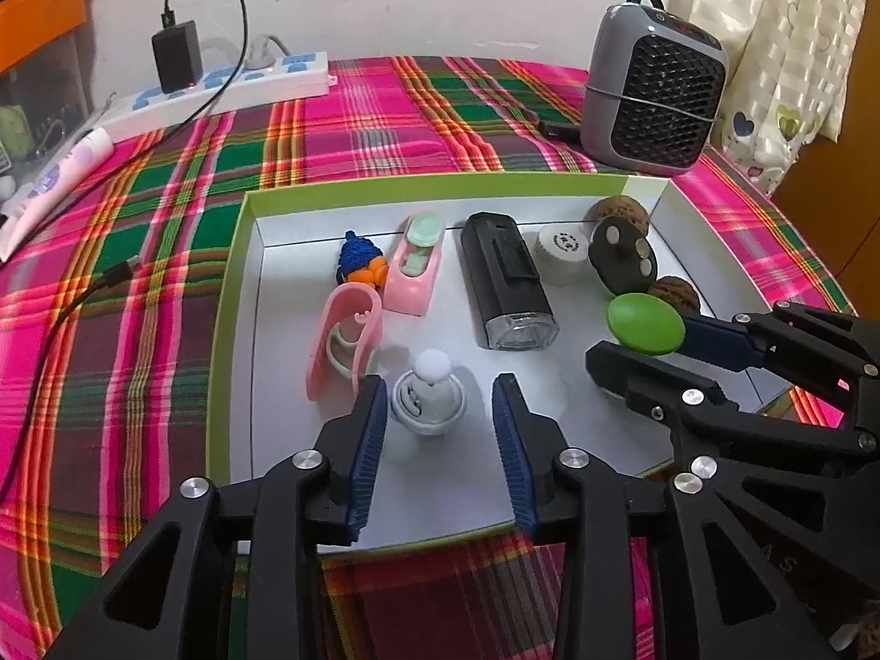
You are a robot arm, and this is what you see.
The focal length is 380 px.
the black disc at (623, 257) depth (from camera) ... 173 mm
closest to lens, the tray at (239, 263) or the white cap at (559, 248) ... the tray
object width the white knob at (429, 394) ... 25 mm
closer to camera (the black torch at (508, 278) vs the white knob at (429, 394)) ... the white knob
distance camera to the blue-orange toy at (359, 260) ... 159 mm
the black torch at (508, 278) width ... 29 mm
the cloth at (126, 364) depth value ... 130 mm
